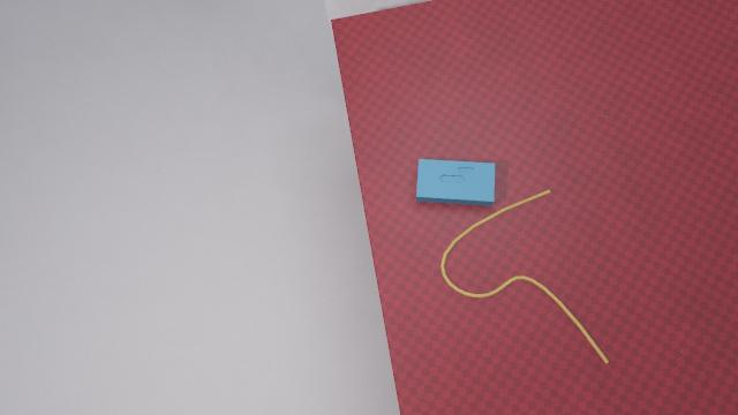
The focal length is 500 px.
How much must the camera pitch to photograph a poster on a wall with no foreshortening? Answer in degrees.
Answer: 74
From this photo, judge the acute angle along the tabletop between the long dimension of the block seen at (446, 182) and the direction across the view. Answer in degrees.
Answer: 5
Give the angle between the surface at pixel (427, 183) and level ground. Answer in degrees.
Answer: 0
